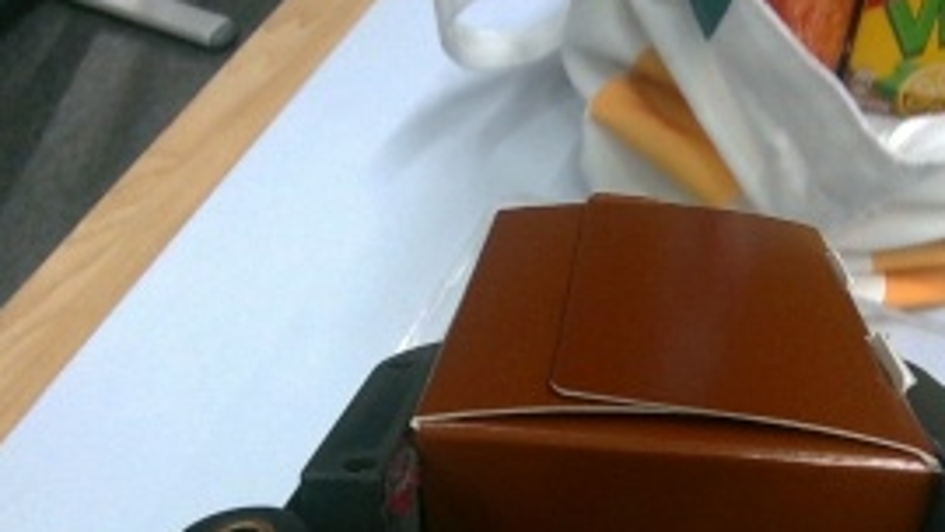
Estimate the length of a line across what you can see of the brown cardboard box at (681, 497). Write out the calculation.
Real size ≈ 5.1 cm
Edge pixels: (425, 497), (925, 497)
Apparent size = 925 − 425 = 500 px
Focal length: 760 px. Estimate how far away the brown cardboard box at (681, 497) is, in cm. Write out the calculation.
Depth = focal length × real size ÷ apparent size = 760 × 5.1 ÷ 500 = 7.8 cm
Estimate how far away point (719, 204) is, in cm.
27.8
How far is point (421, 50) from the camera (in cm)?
41.3
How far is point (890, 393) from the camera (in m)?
0.084
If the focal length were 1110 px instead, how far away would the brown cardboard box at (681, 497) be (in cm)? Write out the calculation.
Depth = focal length × real size ÷ apparent size = 1110 × 5.1 ÷ 500 = 11.3 cm
